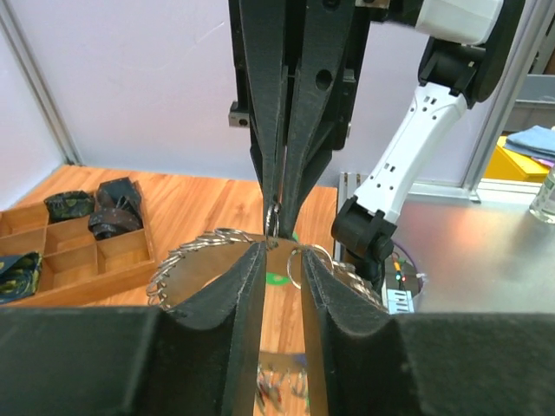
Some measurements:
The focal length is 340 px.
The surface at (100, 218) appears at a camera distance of 22.8 in.
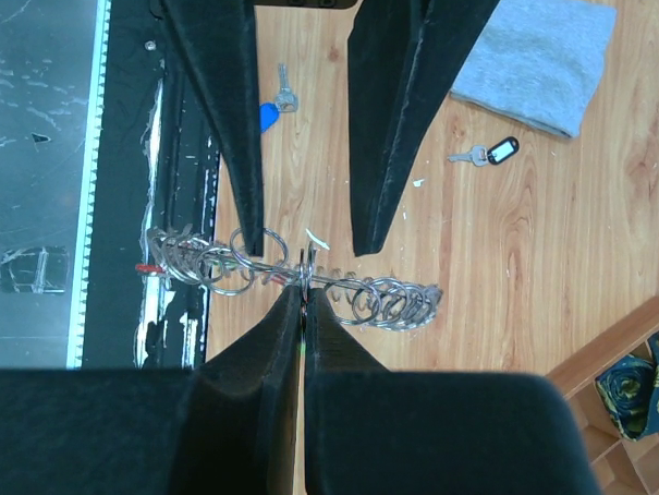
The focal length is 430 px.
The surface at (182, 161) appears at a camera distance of 17.2 in.
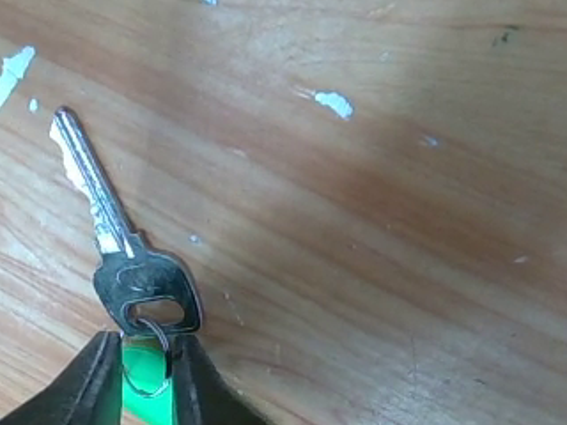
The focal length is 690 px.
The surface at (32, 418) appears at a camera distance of 3.5 in.
